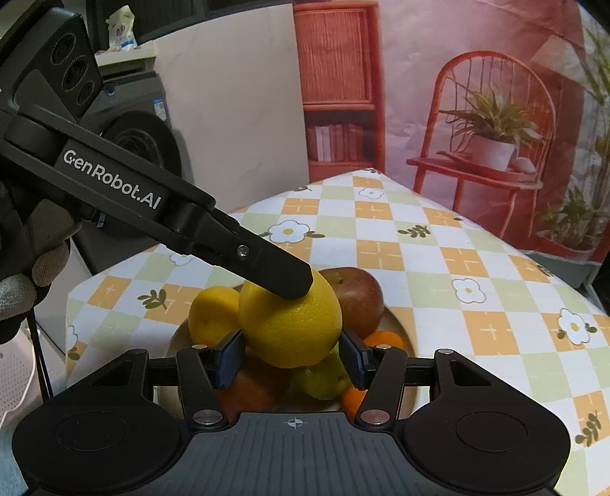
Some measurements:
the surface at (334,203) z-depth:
43.2 cm.
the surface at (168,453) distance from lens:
4.2 cm.
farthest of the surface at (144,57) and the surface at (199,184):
The surface at (199,184).
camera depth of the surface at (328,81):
59.6 cm.
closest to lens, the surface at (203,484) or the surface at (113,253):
The surface at (203,484).
